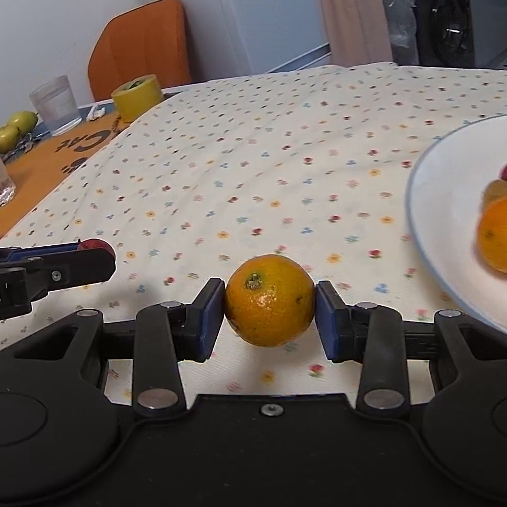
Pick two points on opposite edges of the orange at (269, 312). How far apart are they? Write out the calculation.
Actual size ≈ 3.3 cm
Endpoints: (269, 254), (269, 346)
Size in the image = 346 - 254 = 92 px
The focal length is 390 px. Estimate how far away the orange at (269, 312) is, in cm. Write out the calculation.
Distance = focal length × actual size / size in the image = 390 × 3.3 / 92 = 14.0 cm
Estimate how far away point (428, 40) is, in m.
1.499
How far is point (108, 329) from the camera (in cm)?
8.7
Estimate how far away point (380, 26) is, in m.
1.192
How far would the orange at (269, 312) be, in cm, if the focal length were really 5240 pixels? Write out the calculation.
Distance = focal length × actual size / size in the image = 5240 × 3.3 / 92 = 188.0 cm
